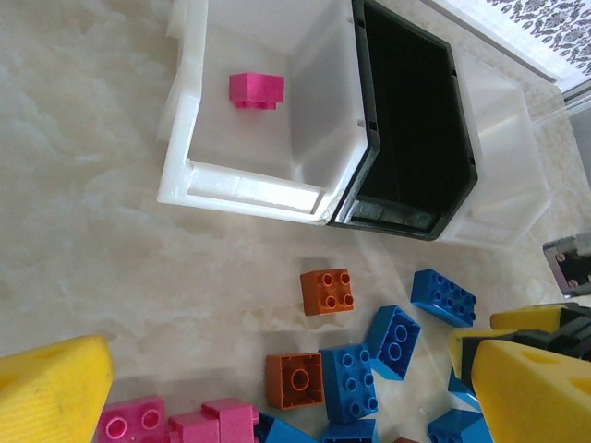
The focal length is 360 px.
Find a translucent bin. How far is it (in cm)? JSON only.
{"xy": [507, 138], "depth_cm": 39.5}
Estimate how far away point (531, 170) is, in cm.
37.0
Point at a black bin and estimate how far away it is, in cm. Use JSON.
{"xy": [415, 128], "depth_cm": 35.2}
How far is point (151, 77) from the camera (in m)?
0.261
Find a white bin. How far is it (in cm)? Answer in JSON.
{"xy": [199, 175], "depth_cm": 21.4}
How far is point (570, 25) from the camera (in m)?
0.577
